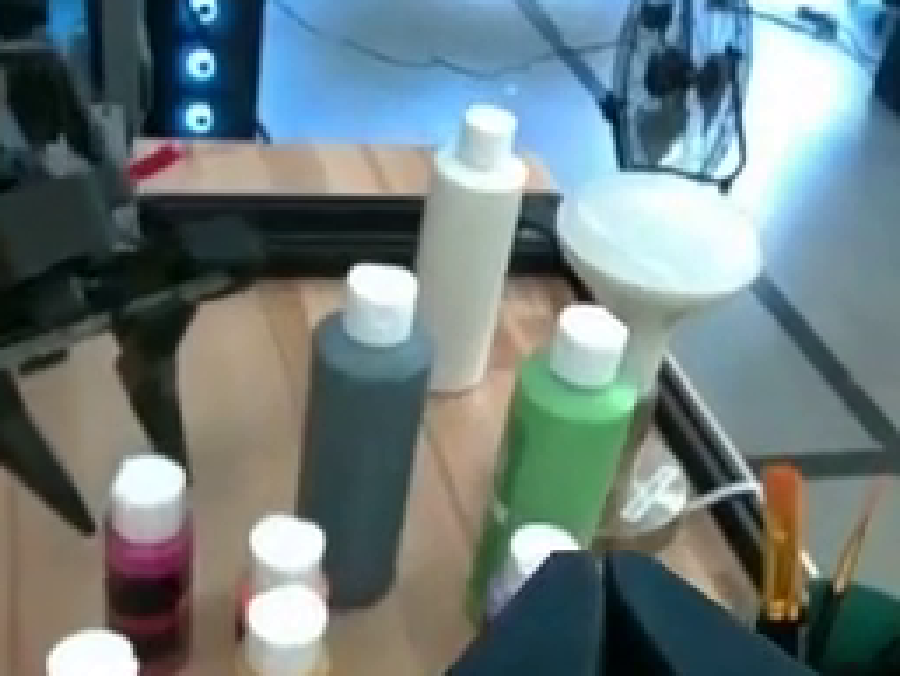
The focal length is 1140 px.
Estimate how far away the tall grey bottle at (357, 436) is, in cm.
46.0
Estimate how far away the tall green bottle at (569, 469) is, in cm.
46.6
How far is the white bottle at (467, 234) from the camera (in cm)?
63.9
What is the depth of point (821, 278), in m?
2.630
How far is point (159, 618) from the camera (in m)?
0.451
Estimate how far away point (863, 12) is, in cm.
423.5
